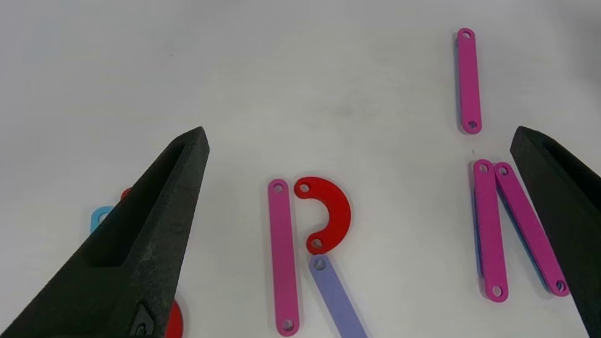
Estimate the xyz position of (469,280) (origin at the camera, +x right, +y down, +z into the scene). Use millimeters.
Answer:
(149, 98, 340)

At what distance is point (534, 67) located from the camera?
43.2 centimetres

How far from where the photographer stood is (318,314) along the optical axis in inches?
12.76

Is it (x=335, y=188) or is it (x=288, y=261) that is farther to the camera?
(x=335, y=188)

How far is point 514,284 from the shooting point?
340mm

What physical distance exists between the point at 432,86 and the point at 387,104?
0.058m

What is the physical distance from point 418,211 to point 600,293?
282 mm

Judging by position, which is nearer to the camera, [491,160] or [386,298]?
[386,298]

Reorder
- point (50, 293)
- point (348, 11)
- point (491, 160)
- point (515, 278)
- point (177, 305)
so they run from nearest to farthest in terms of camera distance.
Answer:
point (50, 293) → point (177, 305) → point (515, 278) → point (491, 160) → point (348, 11)

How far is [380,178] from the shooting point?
14.57 inches

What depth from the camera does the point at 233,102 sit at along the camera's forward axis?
15.41 inches

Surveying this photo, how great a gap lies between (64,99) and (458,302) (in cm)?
40.0

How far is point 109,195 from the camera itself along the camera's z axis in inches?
13.85

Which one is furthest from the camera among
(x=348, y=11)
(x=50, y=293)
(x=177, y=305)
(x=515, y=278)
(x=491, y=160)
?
(x=348, y=11)

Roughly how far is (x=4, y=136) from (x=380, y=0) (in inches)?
15.80

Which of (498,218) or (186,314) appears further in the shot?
(498,218)

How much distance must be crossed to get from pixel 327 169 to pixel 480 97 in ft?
0.626

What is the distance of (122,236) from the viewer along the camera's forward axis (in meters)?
0.085

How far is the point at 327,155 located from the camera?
1.234 ft

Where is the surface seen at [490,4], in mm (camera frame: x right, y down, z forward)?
(234, -203, 464)

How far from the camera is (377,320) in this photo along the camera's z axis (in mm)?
325

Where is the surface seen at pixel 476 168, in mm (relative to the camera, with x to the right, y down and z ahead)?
(170, 0, 369)

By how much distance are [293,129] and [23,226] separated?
0.237 m
